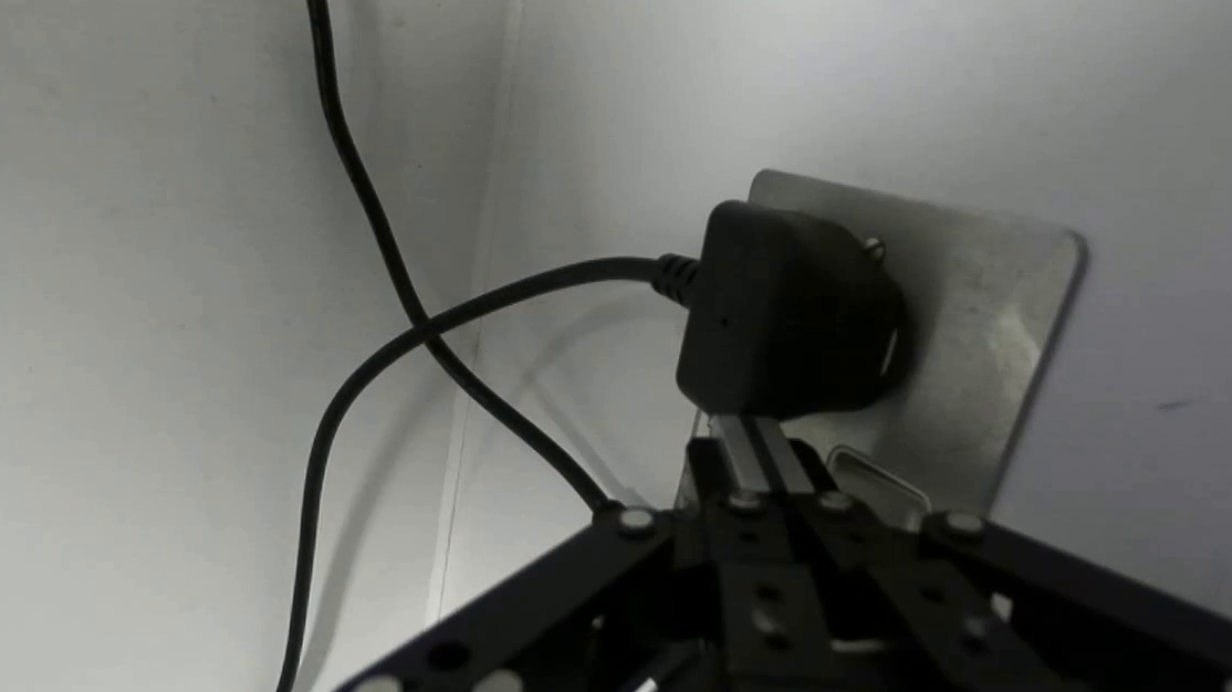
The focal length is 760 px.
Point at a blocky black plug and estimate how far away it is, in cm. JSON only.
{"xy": [799, 341], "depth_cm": 15.9}
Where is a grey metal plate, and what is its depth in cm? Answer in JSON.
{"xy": [985, 266], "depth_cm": 14.4}
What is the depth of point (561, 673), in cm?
10.0
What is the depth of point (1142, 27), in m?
0.122
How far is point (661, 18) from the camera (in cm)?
23.1
